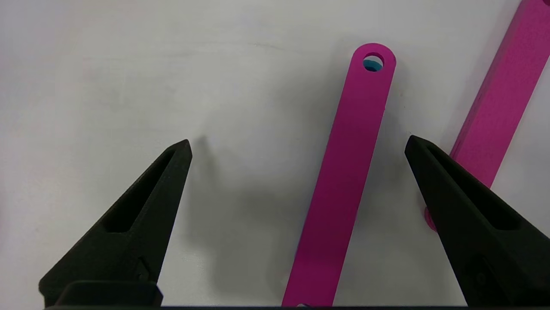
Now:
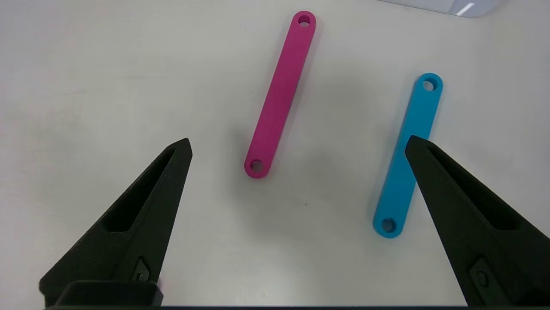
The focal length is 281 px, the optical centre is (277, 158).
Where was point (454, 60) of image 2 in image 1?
out of view
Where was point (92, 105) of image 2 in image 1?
[194, 76]
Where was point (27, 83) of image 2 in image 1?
[105, 29]
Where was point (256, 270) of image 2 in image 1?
out of view
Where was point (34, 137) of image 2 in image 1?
[105, 108]
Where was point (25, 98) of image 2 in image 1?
[100, 50]
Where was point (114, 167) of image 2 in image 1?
[218, 176]
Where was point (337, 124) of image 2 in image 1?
out of view
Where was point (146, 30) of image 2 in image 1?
out of view
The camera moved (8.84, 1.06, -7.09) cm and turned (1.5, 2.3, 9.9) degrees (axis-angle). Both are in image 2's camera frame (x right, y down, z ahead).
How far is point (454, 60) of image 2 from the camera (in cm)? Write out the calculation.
Same point in image 1: out of view, so can't triangulate
Depth ≈ 20.4 cm
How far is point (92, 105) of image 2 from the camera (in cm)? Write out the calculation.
Same point in image 1: (194, 76)
Lens distortion: small
Corrected for the turn = (194, 76) rotated by (-1.5, -2.3, -9.9) degrees = (170, 99)
Shift in x = 170 - 92 = 78 px
Pixels from centre = 170 - 277 = -107 px
Depth = (focal length · move right - pixels from centre · move ahead) / shift = (281 · 8.84 - (-107) · (-7.09)) / 78 = (2484.04 - 758.63) / 78 = 1725.41 / 78 = 22.1 cm
